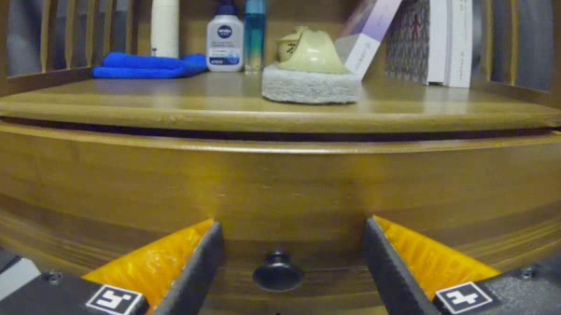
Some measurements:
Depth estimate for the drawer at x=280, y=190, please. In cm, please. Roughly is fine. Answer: 15
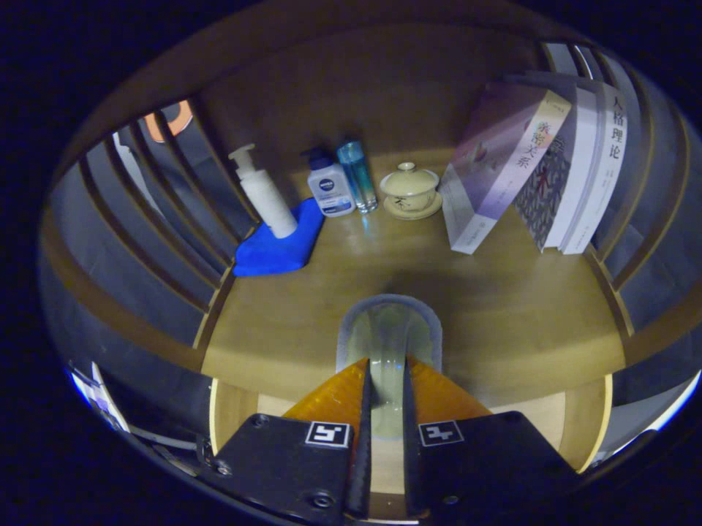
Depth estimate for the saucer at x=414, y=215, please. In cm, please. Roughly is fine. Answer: 33
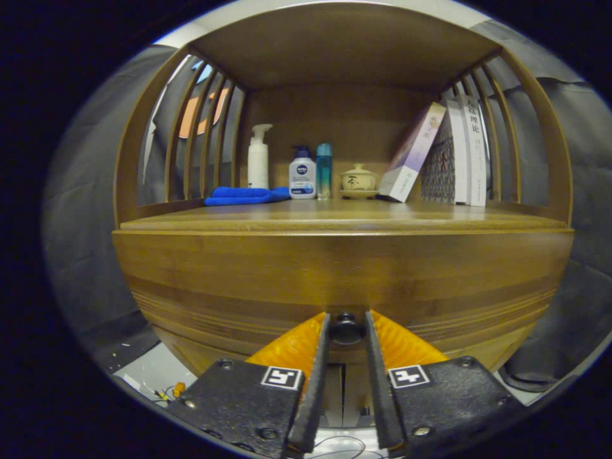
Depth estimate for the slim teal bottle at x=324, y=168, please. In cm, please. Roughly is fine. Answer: 45
